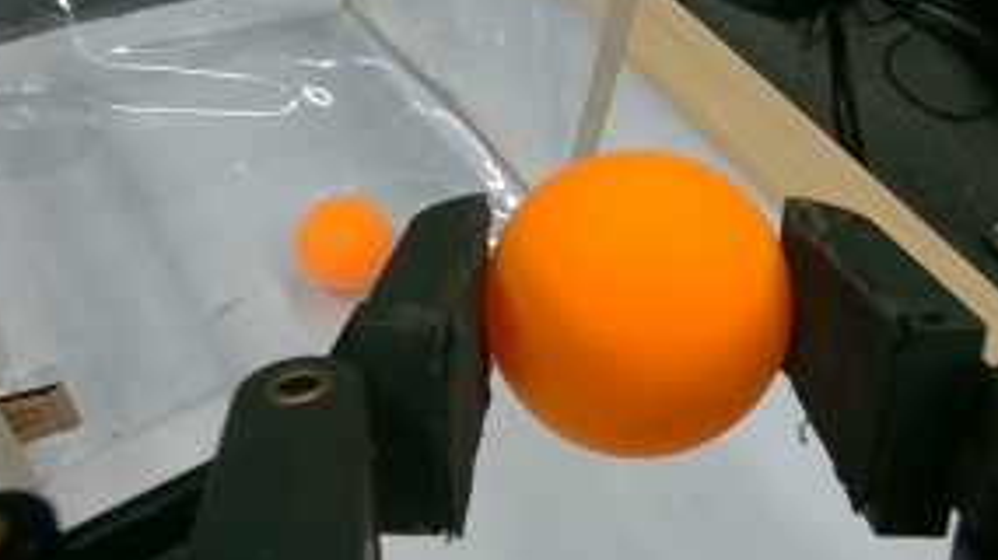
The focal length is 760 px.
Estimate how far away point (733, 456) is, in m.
0.32
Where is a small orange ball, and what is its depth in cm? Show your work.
Location: (344, 236)
Endpoints: (343, 197), (343, 288)
Apparent size = 288 - 197 = 91 px
Physical size: about 3.8 cm
Depth = focal length * physical size / apparent size = 760 * 3.8 / 91 = 31.7 cm
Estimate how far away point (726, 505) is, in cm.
30.9
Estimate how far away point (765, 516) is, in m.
0.31
